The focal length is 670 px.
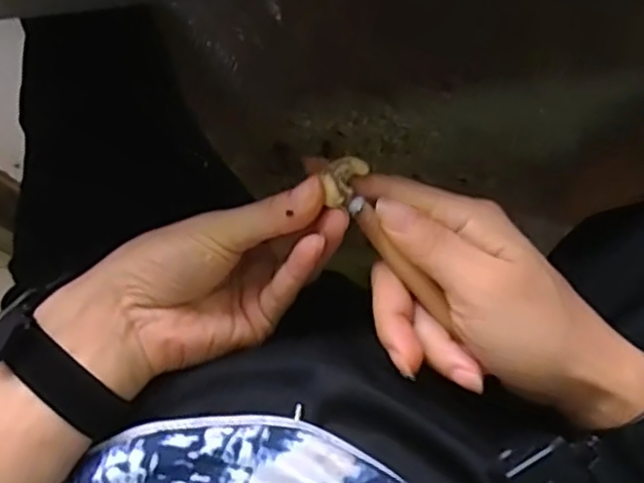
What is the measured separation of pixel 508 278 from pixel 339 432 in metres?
0.101

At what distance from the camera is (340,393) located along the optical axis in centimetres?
29.8

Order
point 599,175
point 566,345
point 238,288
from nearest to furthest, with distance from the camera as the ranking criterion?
point 566,345, point 238,288, point 599,175

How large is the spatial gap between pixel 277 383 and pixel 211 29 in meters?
0.582

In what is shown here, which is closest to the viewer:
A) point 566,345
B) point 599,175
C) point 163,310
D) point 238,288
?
point 566,345

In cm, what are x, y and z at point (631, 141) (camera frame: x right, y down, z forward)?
(32.5, -10.5, 69.8)

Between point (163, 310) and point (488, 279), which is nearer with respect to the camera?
point (488, 279)

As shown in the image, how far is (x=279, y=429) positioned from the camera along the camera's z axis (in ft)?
0.938

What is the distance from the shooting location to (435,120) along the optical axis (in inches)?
29.77

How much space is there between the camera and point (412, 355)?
0.969 ft

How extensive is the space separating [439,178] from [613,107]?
19.9 centimetres

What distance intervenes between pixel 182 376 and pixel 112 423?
37 mm

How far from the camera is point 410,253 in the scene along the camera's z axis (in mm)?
299

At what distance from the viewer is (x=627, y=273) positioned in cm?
32.5

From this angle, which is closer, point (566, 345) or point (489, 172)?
point (566, 345)

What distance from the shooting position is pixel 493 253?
288 millimetres

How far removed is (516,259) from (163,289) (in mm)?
158

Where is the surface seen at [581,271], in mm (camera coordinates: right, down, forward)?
(134, 15, 345)

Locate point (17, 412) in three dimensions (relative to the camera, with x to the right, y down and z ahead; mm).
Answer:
(-129, 72, 289)

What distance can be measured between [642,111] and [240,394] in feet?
1.911

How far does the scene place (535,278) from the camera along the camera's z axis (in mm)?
281

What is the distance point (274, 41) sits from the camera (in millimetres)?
745
